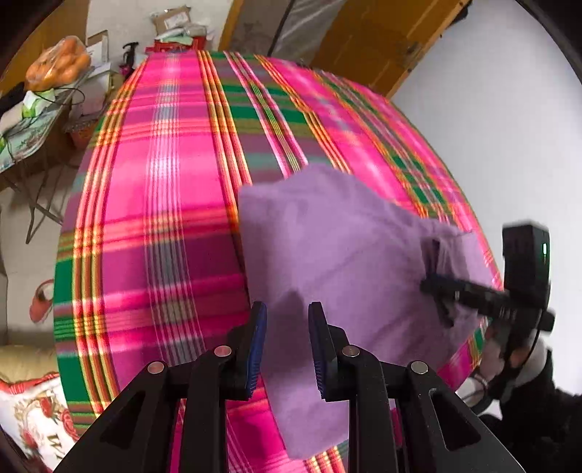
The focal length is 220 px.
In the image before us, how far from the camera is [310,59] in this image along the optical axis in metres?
1.456

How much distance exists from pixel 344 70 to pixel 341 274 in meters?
1.615

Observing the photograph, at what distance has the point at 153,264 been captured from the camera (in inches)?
5.77

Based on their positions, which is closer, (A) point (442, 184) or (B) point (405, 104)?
(A) point (442, 184)

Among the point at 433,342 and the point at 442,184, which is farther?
the point at 442,184

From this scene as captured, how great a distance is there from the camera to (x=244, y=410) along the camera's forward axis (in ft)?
0.412

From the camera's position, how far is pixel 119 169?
163mm

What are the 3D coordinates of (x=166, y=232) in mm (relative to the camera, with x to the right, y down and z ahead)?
(-99, -14, 160)

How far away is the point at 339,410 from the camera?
5.31 inches

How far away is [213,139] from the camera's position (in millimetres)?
220

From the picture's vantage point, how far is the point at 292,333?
133mm

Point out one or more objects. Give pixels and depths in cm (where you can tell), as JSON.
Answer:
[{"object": "purple fleece garment", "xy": [349, 247], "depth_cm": 18.2}, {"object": "patterned pillow", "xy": [33, 411]}, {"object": "cluttered side table", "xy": [33, 145]}]

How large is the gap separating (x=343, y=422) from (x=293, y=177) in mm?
218

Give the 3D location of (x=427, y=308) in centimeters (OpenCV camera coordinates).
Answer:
(14.8, 6.3, 20.3)

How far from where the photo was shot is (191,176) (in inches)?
7.47

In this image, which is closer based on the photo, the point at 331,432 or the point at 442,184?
the point at 331,432

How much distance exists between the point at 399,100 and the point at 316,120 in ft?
4.080
